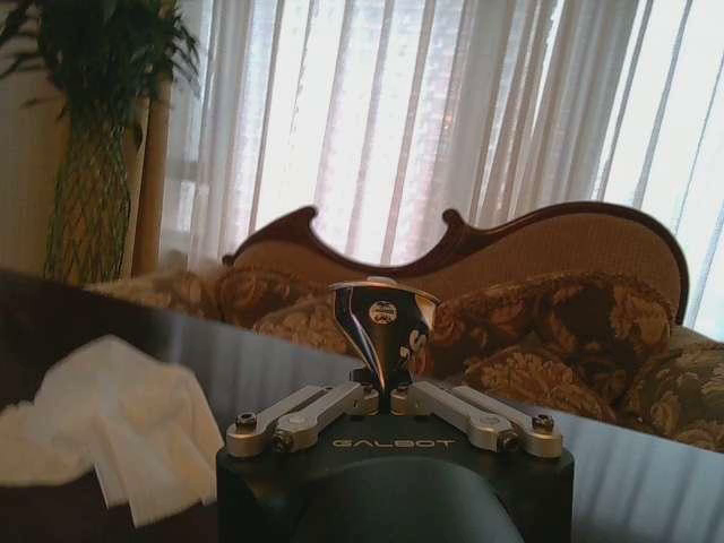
If you measured straight from the point at (456, 354) to the point at (65, 75) with a ruler, what would you get? Round it. ~6 feet
how far between the point at (110, 147) and the point at (257, 92)
Round it. It's about 3 feet.
Is the point at (110, 147) farther from the camera than the point at (456, 354)? yes
